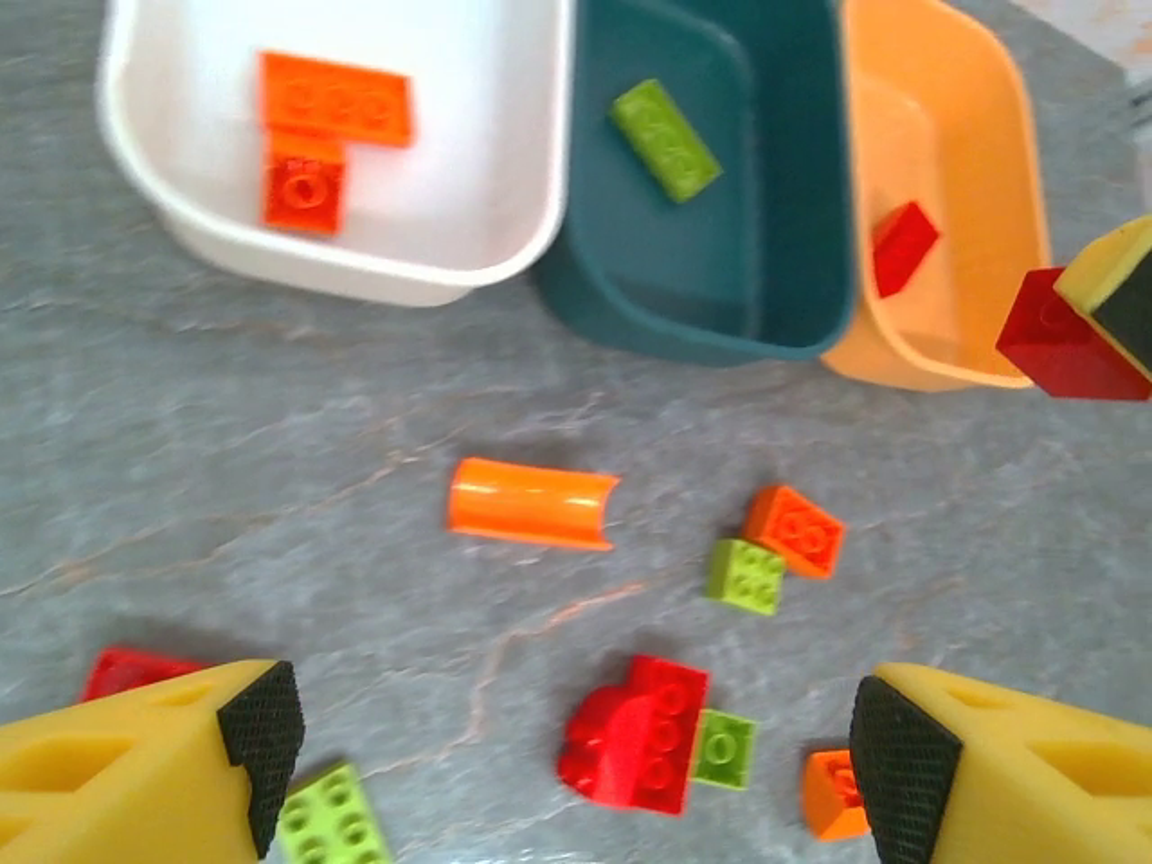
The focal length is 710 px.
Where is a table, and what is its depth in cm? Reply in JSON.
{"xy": [270, 450], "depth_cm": 28.7}
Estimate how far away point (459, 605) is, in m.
0.310
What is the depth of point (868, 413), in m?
0.441
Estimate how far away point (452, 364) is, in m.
0.327
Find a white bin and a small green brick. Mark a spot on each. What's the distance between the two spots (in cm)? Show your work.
White bin: pixel (360, 270), depth ≈ 25.3 cm
Small green brick: pixel (726, 747), depth ≈ 33.2 cm
Difference across the image ≈ 25.4 cm
Depth difference = 33.2 − 25.3 = 7.9 cm
Straight-line distance = √(difference across the image² + depth difference²) = √(25.4² + 7.9²) = 26.6 cm
